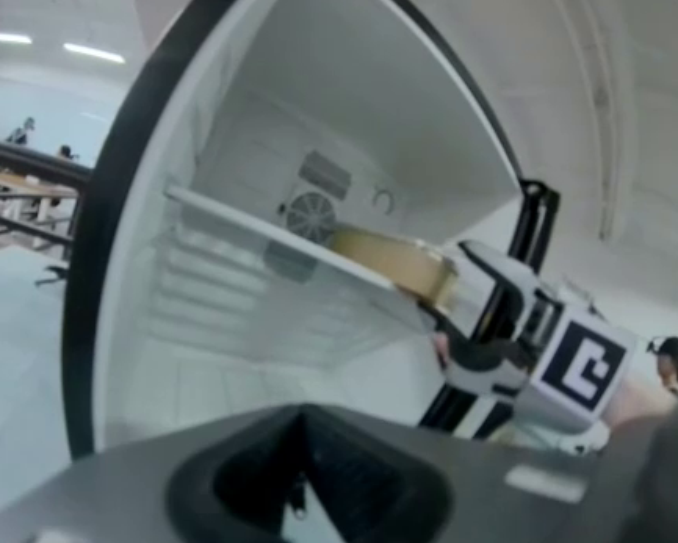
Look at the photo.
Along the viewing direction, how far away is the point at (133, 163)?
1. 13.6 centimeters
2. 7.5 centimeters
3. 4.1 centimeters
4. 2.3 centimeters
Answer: 2
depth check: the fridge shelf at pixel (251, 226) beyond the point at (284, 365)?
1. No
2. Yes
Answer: 1
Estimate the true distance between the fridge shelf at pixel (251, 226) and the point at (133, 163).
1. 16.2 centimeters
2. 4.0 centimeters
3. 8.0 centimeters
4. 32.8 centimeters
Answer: 3
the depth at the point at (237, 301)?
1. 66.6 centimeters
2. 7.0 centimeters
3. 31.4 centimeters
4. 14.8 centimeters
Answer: 3
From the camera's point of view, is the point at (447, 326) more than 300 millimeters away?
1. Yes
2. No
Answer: 2
